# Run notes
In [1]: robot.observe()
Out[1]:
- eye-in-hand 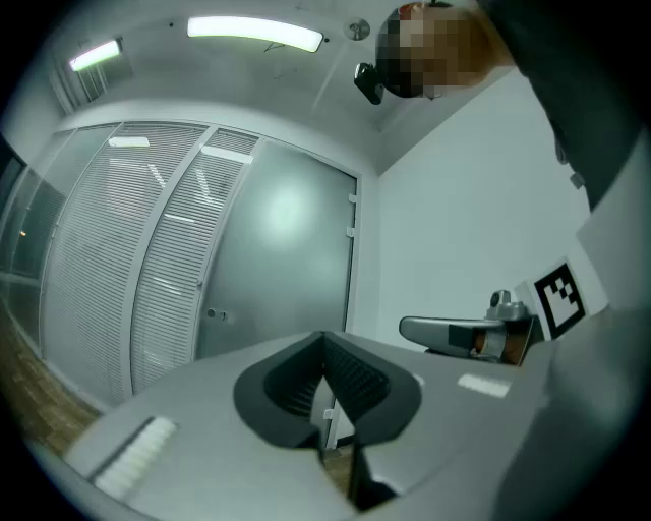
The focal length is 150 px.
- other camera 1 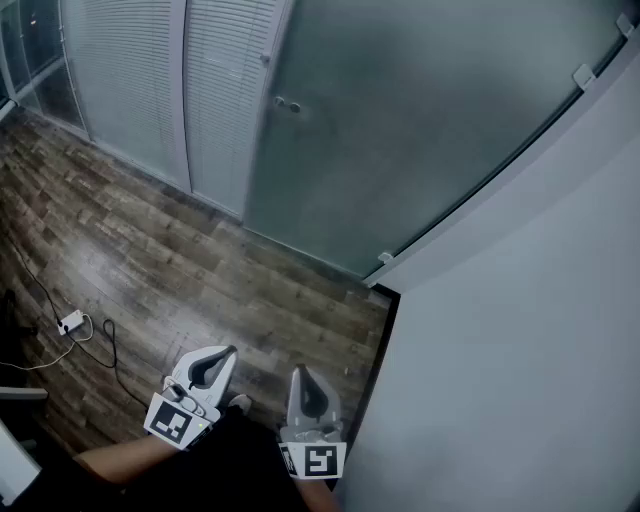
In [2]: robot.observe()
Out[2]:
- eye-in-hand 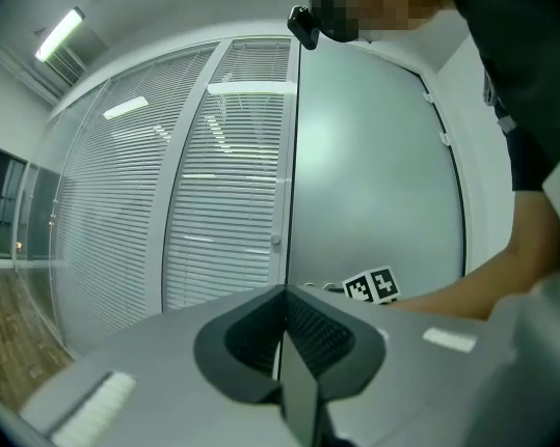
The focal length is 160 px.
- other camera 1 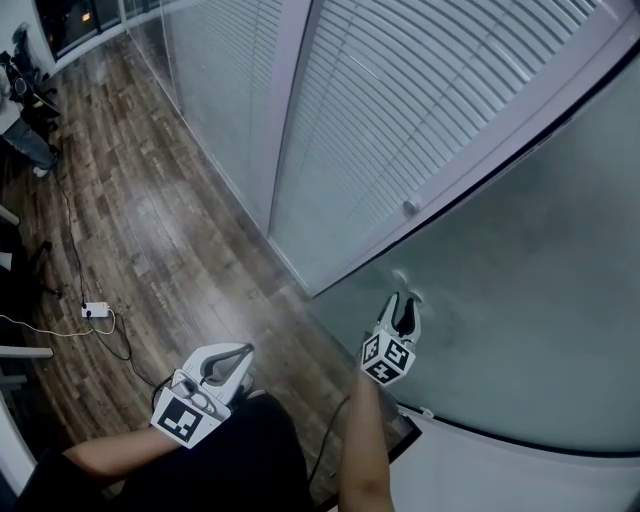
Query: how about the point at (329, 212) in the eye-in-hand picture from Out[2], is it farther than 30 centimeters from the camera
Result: Yep.
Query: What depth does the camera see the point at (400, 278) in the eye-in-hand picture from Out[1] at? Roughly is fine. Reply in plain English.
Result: It's roughly 90 centimeters from the lens.
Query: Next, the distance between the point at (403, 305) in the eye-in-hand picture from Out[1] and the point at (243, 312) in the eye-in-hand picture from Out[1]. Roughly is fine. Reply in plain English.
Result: My estimate is 89 centimeters.
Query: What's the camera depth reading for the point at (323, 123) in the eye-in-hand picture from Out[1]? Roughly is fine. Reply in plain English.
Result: The depth is 128 centimeters.
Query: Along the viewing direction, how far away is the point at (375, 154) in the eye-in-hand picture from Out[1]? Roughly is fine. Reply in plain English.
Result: About 148 centimeters from the camera.
